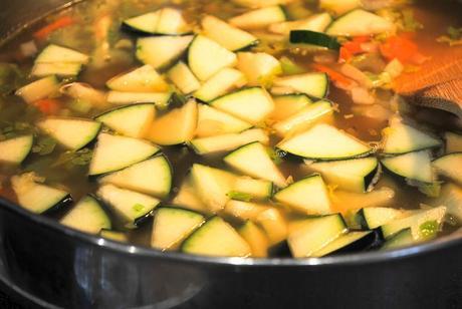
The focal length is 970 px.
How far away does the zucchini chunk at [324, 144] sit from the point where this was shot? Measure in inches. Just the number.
18.2
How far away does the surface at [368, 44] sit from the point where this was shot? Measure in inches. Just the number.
21.3
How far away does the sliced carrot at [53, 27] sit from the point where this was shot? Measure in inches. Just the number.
22.8
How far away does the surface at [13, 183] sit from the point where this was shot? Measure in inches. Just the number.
17.8
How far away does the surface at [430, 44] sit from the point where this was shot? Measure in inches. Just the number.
21.4
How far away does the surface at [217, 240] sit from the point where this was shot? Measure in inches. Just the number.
16.2
